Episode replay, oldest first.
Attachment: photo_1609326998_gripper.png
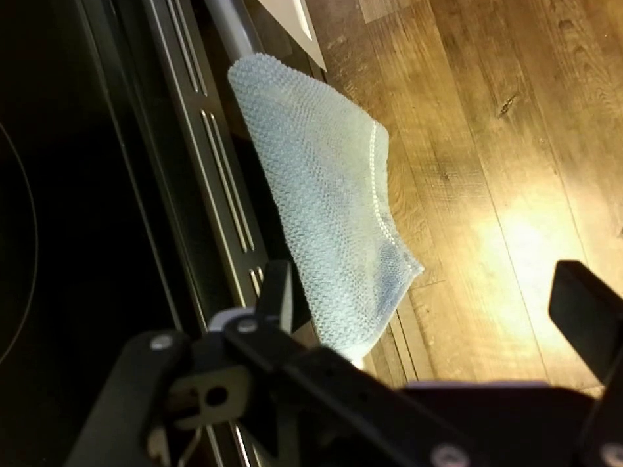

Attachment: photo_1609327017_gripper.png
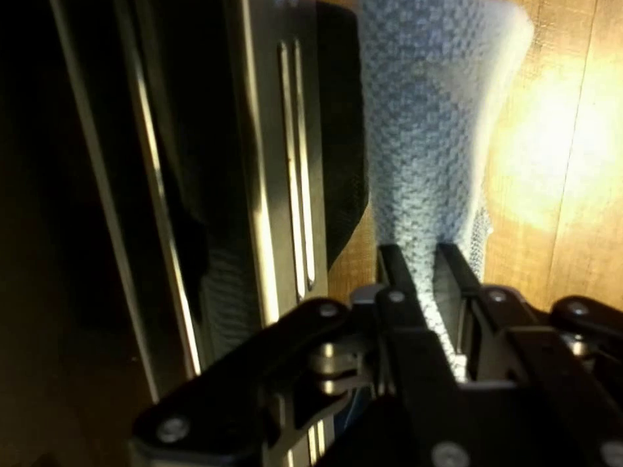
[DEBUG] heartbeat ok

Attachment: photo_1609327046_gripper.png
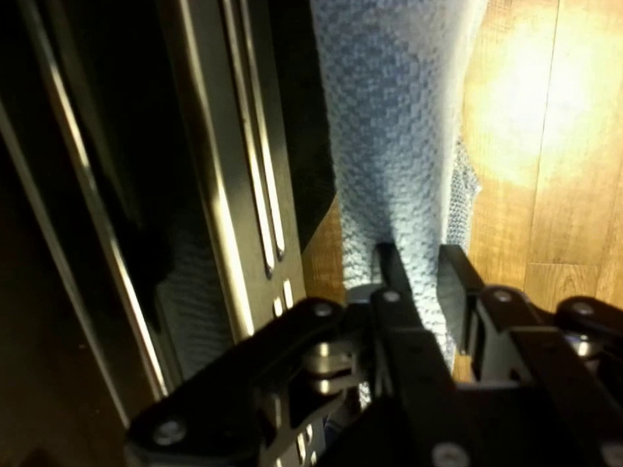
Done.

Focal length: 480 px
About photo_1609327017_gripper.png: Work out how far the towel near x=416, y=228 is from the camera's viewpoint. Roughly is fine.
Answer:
roughly 177 mm
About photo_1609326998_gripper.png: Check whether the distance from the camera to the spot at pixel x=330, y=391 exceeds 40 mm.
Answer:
yes
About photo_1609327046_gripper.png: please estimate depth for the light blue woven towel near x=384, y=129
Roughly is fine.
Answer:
roughly 161 mm
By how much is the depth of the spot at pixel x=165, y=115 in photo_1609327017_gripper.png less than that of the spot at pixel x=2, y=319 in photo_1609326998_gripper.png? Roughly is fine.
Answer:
210 mm
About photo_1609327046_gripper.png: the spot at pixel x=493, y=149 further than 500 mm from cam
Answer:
yes
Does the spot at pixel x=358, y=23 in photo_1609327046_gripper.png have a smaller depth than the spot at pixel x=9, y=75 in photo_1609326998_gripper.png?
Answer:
yes
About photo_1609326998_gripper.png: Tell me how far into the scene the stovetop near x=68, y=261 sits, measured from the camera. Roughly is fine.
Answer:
roughly 309 mm
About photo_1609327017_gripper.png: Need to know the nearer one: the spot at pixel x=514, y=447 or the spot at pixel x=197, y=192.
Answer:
the spot at pixel x=514, y=447
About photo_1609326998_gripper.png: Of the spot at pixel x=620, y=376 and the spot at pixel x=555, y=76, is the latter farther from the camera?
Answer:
yes
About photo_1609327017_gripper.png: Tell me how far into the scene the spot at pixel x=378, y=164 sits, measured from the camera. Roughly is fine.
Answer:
roughly 178 mm
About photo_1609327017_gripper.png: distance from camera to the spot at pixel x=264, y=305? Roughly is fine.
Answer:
roughly 180 mm
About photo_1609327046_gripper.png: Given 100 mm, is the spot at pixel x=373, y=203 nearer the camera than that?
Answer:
no
